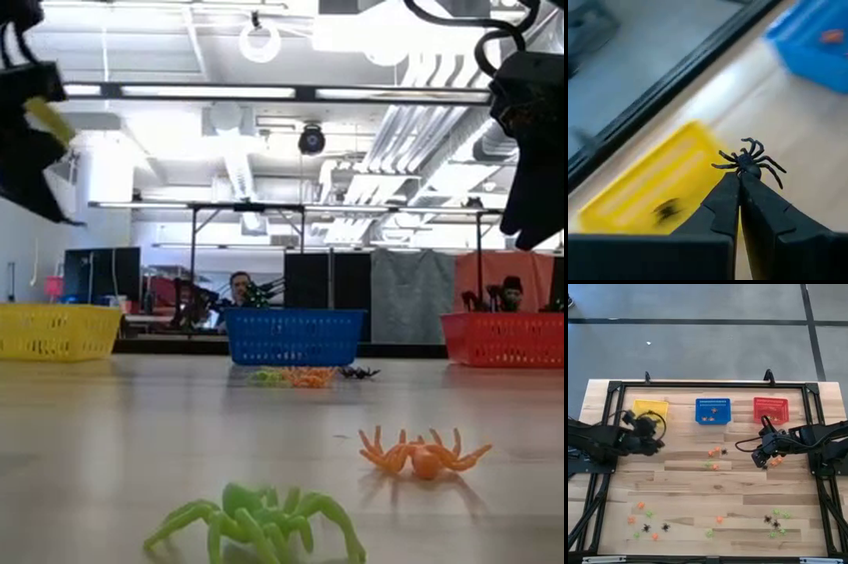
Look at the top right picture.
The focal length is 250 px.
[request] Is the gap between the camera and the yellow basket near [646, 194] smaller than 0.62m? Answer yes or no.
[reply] Yes
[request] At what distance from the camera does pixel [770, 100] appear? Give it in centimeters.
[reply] 30.6cm
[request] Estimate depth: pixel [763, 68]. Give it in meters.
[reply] 0.339m
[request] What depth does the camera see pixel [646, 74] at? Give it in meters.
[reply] 2.055m
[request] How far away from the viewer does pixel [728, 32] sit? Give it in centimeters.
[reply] 39.1cm
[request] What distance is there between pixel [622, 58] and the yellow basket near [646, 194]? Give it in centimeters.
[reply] 234.2cm
